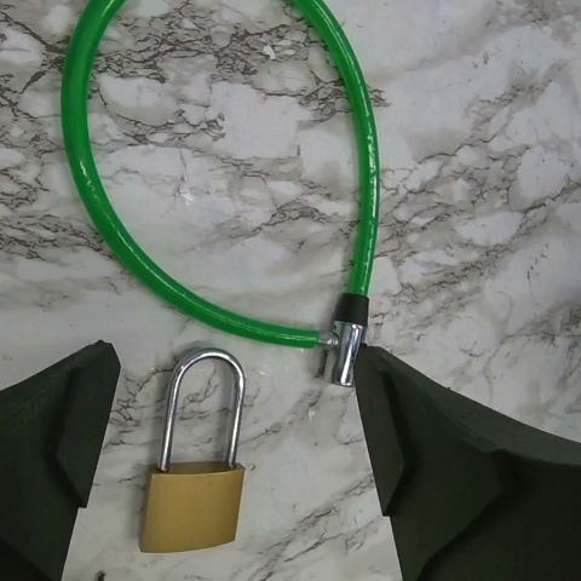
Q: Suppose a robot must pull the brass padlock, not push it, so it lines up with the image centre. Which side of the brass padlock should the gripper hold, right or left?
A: right
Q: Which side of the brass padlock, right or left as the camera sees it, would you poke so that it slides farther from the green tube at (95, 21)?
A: left
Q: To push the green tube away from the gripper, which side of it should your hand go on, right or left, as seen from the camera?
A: right
